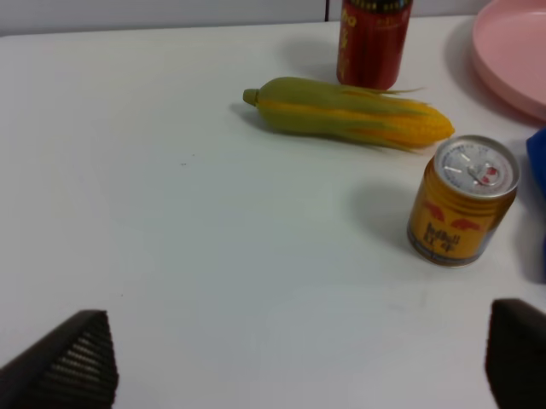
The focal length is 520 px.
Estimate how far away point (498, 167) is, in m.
0.359
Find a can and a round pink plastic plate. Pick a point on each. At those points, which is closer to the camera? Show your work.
Can: at (471, 179), depth ≈ 35.2 cm
Round pink plastic plate: at (508, 34), depth ≈ 59.7 cm
Comparison: 35.2 < 59.7
Closer to the camera: can
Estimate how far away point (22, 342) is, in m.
0.370
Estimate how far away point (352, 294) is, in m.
0.391
